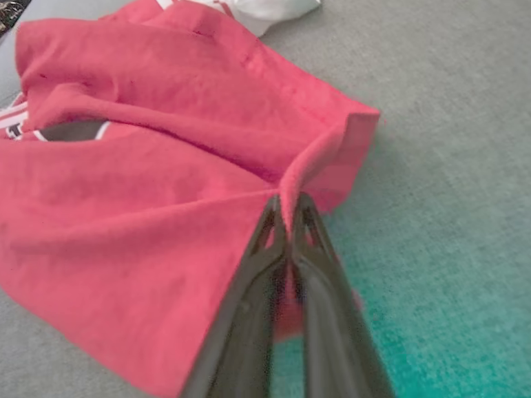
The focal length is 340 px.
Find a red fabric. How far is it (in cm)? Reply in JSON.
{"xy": [106, 223], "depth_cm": 12.6}
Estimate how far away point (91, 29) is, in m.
0.185
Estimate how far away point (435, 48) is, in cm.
16.5
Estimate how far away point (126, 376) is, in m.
0.113
